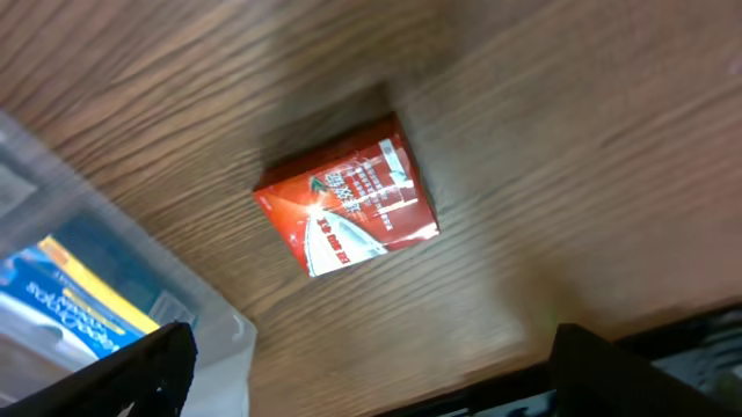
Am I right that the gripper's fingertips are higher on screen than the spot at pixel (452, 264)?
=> no
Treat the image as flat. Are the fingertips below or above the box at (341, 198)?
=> below
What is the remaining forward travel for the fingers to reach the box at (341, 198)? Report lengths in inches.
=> roughly 5 inches
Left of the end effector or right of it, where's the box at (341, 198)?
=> left
